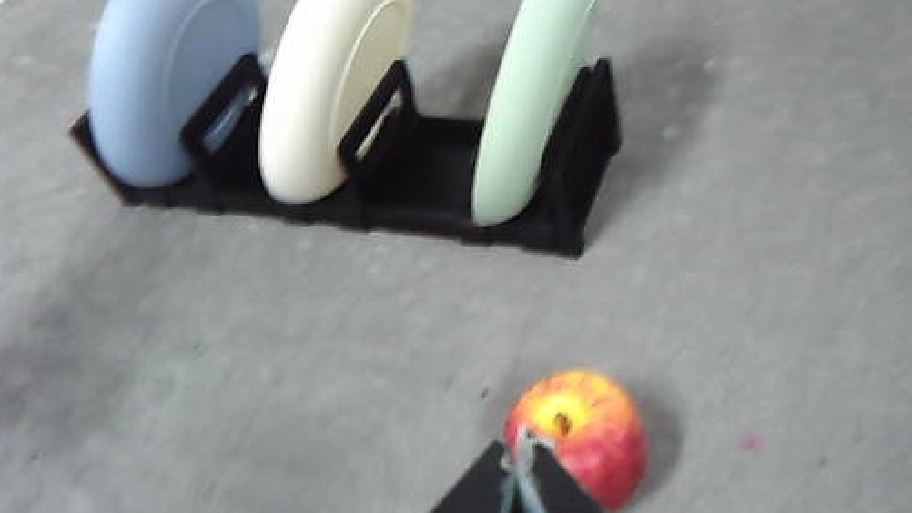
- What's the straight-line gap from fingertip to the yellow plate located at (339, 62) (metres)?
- roughly 0.420 m
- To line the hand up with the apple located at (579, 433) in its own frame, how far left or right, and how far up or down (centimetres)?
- right: 2.7 cm; down: 13.5 cm
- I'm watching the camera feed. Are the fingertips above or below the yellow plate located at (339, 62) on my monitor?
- below
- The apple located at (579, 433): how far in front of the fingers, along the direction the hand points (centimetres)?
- roughly 23.6 cm
